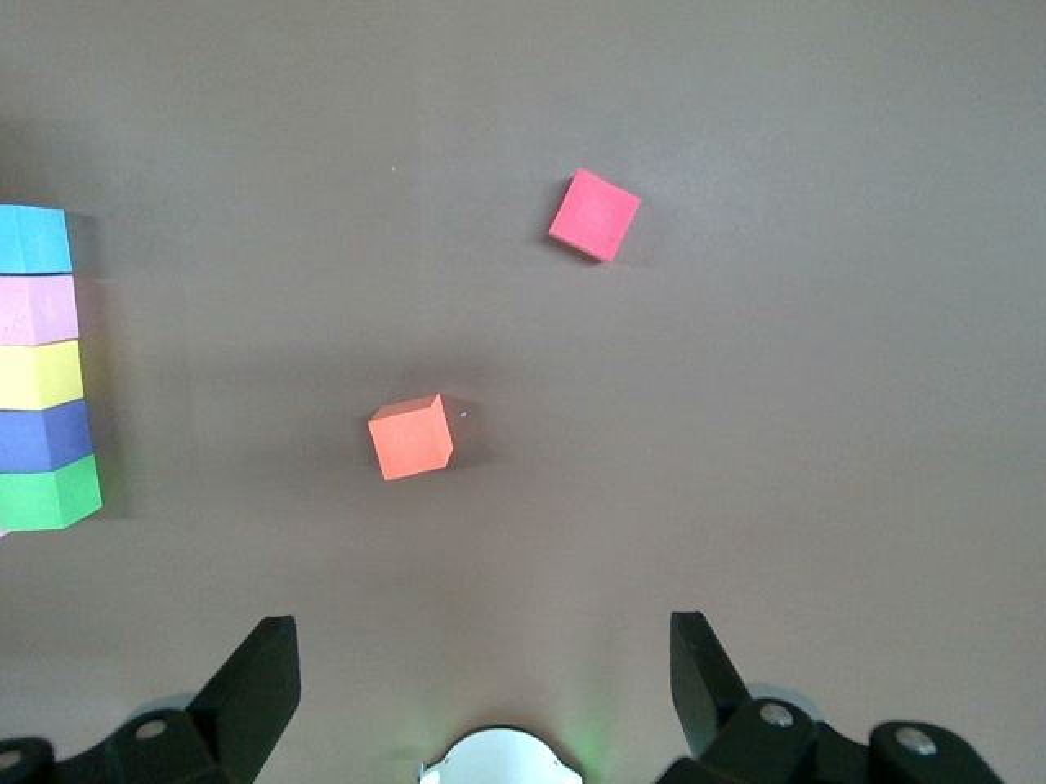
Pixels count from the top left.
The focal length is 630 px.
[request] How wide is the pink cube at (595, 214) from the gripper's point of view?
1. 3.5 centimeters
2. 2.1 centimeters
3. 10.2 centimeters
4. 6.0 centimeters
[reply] 4.
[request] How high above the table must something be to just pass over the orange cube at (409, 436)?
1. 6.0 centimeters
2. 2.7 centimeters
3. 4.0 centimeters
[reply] 1.
